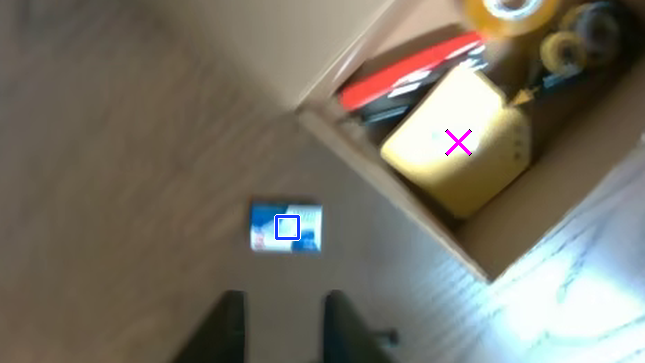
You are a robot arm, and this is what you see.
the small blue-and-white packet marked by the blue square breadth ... 2.1in.
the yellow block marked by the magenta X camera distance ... 11.7in.
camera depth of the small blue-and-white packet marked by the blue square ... 13.2in.
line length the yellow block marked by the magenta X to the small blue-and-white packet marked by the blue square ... 5.3in.
